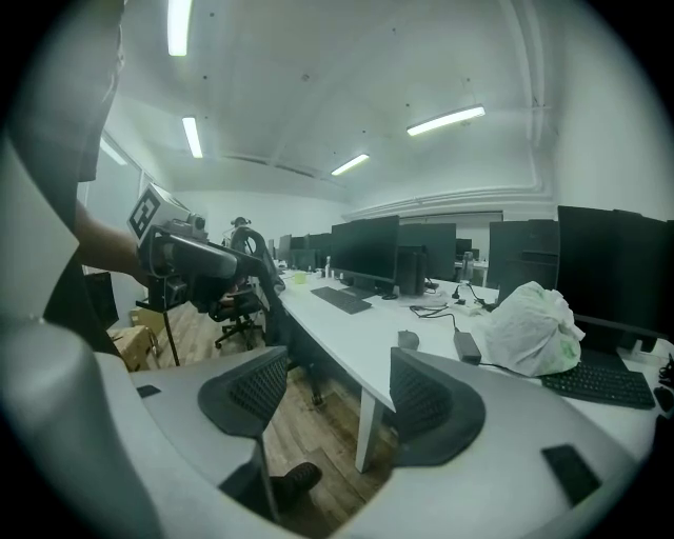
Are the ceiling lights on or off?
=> Switched on
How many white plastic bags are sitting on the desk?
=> There is one white plastic bag on the desk.
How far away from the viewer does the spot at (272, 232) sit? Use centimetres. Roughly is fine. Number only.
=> 400
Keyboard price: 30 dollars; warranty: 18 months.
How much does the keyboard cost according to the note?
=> The keyboard costs 30 dollars.
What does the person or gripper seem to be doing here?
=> Handling things at an office desk
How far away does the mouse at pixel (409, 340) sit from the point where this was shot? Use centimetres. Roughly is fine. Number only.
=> 43
